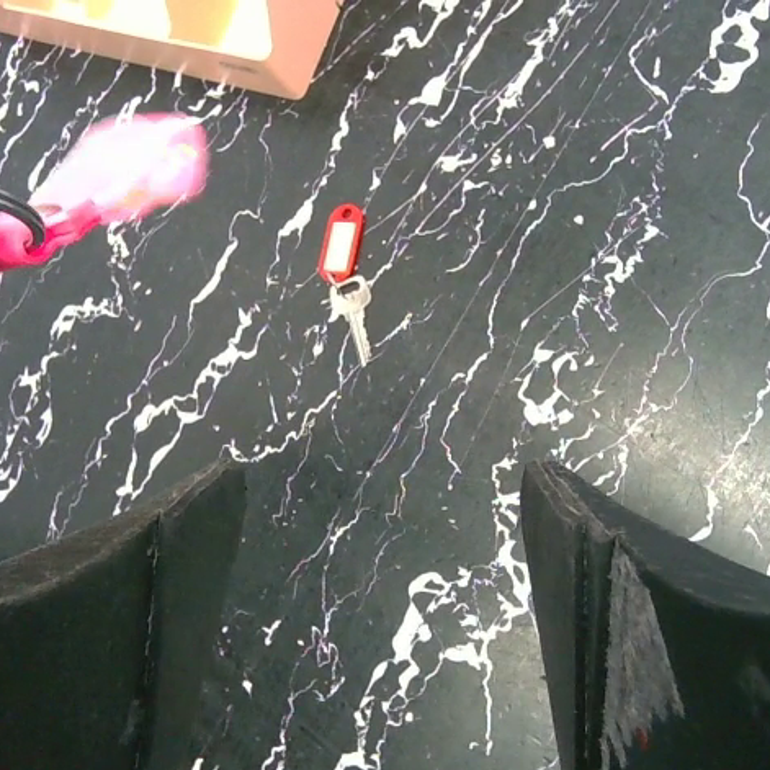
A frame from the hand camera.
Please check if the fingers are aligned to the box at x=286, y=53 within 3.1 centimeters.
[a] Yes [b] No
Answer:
[b] No
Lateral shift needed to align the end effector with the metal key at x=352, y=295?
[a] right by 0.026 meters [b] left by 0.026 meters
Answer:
[b] left by 0.026 meters
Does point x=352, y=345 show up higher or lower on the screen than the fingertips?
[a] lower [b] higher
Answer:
[b] higher
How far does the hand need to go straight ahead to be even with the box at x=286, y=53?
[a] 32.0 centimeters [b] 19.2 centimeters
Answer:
[a] 32.0 centimeters
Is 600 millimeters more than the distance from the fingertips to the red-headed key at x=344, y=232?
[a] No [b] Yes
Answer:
[b] Yes
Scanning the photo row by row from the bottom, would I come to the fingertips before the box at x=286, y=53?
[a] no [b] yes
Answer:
[b] yes
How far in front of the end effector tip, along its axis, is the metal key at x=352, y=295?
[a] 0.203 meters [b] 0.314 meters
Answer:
[a] 0.203 meters
